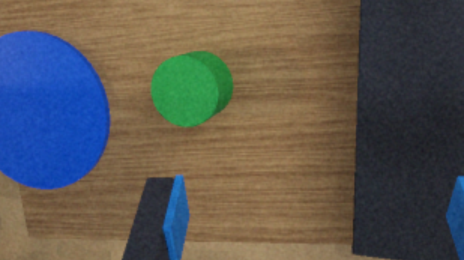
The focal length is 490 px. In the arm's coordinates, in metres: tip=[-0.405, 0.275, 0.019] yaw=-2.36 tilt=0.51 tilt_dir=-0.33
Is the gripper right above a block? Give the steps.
Block: at (425, 74)
Going straight down, the gripper lands at: (358, 107)
Offset right in the image ≈ 0.030 m
Offset up in the image ≈ 0.026 m
Image right, in the arm's axes = (cos(yaw), sin(yaw)) = (cos(-2.36), sin(-2.36)) = (-0.710, -0.704)
Image up, in the arm's axes = (-sin(yaw), cos(yaw)) = (0.704, -0.710)
Move = offset right · image right + offset up · image up = 0.030 · (-0.710, -0.704) + 0.026 · (0.704, -0.710) = (-0.003, -0.040) m
Goal = tip + move = (-0.405, 0.275) + (-0.003, -0.040) = (-0.408, 0.235) m
Distance to move = √((-0.003)² + (-0.040)²) = 0.040 m
Lined up (within 0.02 m)? 0.040 ≥ 0.02, so no
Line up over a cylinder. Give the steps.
Cylinder: at (191, 87)
Going straight down, the gripper lands at: (358, 107)
Offset right in the image ≈ -0.082 m
Offset up in the image ≈ 0.011 m
Image right, in the arm's axes = (cos(yaw), sin(yaw)) = (cos(-2.36), sin(-2.36)) = (-0.710, -0.704)
Image up, in the arm's axes = (-sin(yaw), cos(yaw)) = (0.704, -0.710)
Move = offset right · image right + offset up · image up = -0.082 · (-0.710, -0.704) + 0.011 · (0.704, -0.710) = (0.066, 0.050) m
Goal = tip + move = (-0.405, 0.275) + (0.066, 0.050) = (-0.339, 0.325) m
Distance to move = √(0.066² + 0.050²) = 0.083 m
Lined up already (within 0.02 m)? 0.083 ≥ 0.02, so no
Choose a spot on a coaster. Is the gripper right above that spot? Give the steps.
Coaster: at (38, 108)
Going straight down, the gripper lands at: (358, 107)
Offset right in the image ≈ -0.190 m
Offset up in the image ≈ -0.011 m
Image right, in the arm's axes = (cos(yaw), sin(yaw)) = (cos(-2.36), sin(-2.36)) = (-0.710, -0.704)
Image up, in the arm's axes = (-sin(yaw), cos(yaw)) = (0.704, -0.710)
Move = offset right · image right + offset up · image up = -0.190 · (-0.710, -0.704) + (-0.011) · (0.704, -0.710) = (0.127, 0.142) m
Goal = tip + move = (-0.405, 0.275) + (0.127, 0.142) = (-0.278, 0.417) m
Distance to move = √(0.127² + 0.142²) = 0.191 m
Lined up (within 0.02 m)? 0.191 ≥ 0.02, so no
